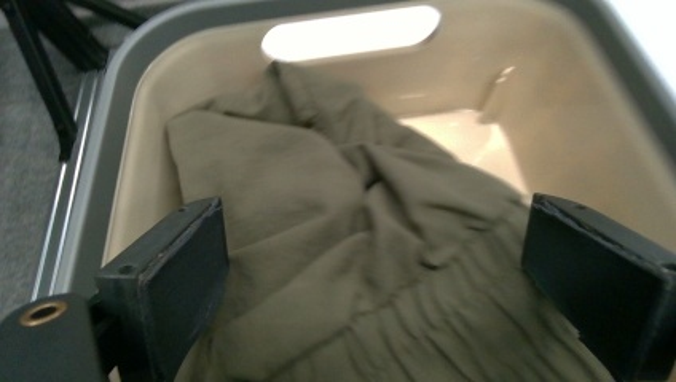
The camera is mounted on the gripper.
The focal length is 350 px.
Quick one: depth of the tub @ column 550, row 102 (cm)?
16.2 centimeters.
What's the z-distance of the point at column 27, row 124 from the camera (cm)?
It's roughly 107.0 centimeters from the lens.
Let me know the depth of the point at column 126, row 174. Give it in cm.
12.6 centimeters.
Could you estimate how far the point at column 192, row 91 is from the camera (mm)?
Around 167 millimeters.
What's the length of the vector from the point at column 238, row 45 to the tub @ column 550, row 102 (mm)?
Straight line: 149 millimeters.
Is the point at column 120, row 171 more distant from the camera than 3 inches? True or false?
True.
